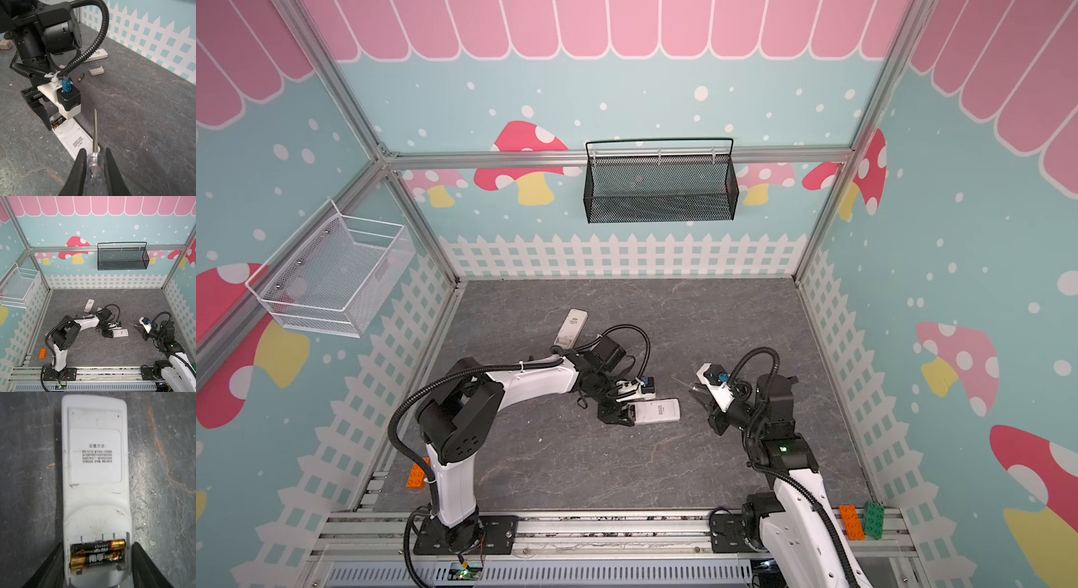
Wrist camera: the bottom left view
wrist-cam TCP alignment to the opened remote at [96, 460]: 0.0 inches to the left / 2.6 inches up
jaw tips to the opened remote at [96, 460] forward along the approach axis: 1.0 inches
